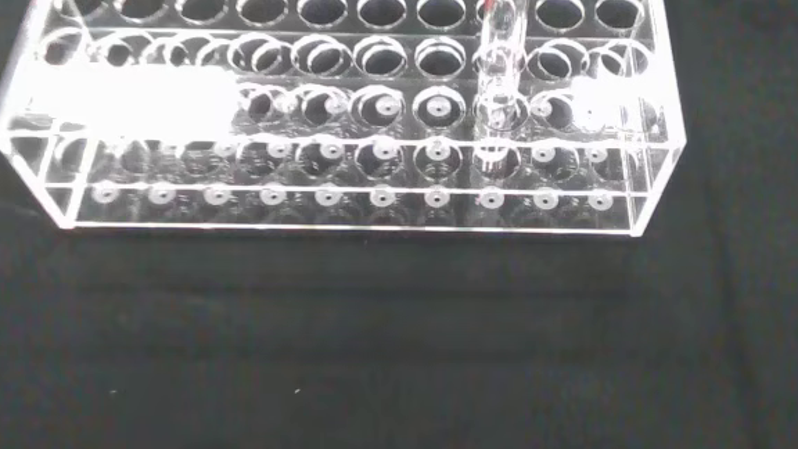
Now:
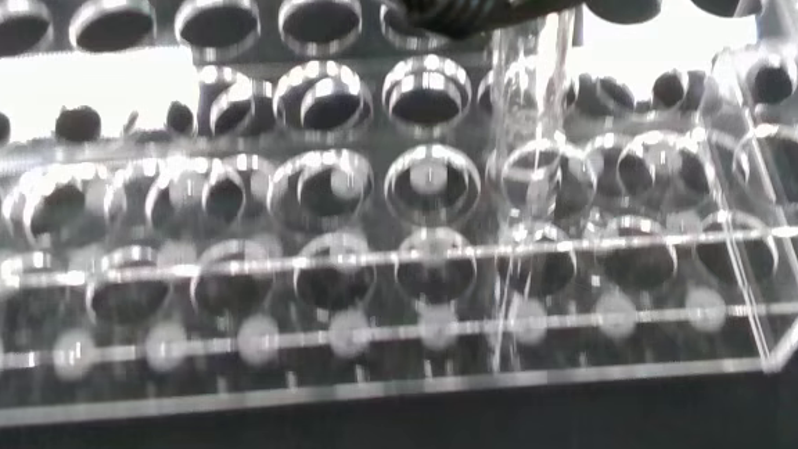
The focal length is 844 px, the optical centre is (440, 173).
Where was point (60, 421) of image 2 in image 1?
[208, 231]
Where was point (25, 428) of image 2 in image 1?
[188, 234]
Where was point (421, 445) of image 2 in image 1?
[420, 262]
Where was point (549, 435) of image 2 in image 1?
[496, 263]
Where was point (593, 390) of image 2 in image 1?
[527, 240]
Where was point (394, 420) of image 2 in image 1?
[405, 247]
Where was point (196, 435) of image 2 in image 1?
[288, 246]
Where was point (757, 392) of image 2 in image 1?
[625, 249]
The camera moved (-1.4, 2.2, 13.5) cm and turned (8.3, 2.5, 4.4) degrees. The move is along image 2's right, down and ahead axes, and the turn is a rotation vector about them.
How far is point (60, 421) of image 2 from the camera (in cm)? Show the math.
In image 1: (208, 231)
Lens distortion: small
With the camera's turn undone = (208, 231) rotated by (-8.3, -2.5, -4.4) degrees = (172, 377)
Disparity in x = 172 - 60 = 112 px
Pixels from centre = 172 - 440 = -268 px
Depth = (focal length * move right - pixels from centre * move ahead) / disparity = (844 * (-1.4) - (-268) * 13.5) / 112 = (-1181.6 - (-3618)) / 112 = 2436.4 / 112 = 21.8 cm
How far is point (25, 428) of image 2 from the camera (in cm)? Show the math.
In image 1: (188, 234)
Lens distortion: small
With the camera's turn undone = (188, 234) rotated by (-8.3, -2.5, -4.4) degrees = (151, 382)
Disparity in x = 151 - 25 = 126 px
Pixels from centre = 151 - 440 = -289 px
Depth = (focal length * move right - pixels from centre * move ahead) / disparity = (844 * (-1.4) - (-289) * 13.5) / 126 = (-1181.6 - (-3901.5)) / 126 = 2719.9 / 126 = 21.6 cm
